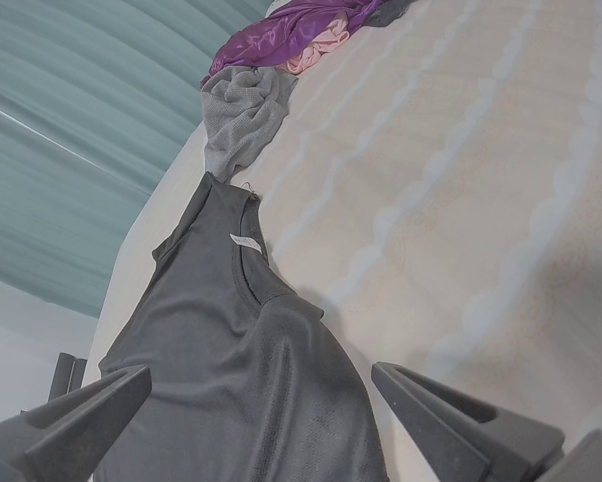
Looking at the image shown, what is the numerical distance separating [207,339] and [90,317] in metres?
2.805

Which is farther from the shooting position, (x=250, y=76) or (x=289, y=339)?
(x=250, y=76)

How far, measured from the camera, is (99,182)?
1298 mm

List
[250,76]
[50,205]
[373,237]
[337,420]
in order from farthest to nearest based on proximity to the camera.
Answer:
[50,205], [250,76], [373,237], [337,420]

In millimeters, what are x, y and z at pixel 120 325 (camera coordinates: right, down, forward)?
(-457, 221, 492)

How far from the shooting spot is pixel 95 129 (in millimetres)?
1100

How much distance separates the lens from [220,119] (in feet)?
1.123

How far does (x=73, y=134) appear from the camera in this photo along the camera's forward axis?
1.040 m

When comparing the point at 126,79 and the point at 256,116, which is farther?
the point at 126,79

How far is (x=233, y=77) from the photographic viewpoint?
340mm

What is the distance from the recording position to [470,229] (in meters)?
0.122

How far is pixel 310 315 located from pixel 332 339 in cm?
2.1

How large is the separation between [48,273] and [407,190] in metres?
2.692

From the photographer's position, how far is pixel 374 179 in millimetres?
183

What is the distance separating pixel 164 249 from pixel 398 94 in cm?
40.7

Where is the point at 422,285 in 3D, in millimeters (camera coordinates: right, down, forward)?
(67, 24, 128)

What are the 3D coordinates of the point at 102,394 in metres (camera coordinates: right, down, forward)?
(-0.059, 0.048, 0.050)

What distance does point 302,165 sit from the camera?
0.257 m

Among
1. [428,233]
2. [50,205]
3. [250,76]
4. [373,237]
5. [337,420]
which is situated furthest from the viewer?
[50,205]

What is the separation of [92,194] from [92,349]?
119.8 centimetres

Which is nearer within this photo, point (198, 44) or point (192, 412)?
point (192, 412)

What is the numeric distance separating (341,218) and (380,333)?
92 millimetres

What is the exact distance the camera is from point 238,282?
0.751 ft
